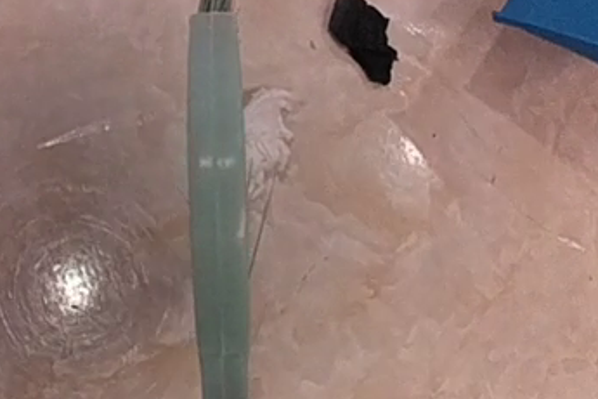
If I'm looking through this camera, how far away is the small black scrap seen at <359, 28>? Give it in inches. 11.5 inches.
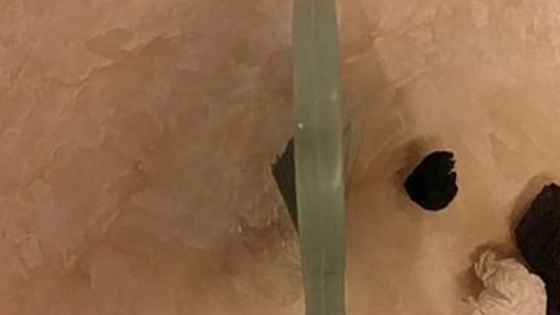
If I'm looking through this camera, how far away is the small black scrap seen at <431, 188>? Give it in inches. 7.6 inches.
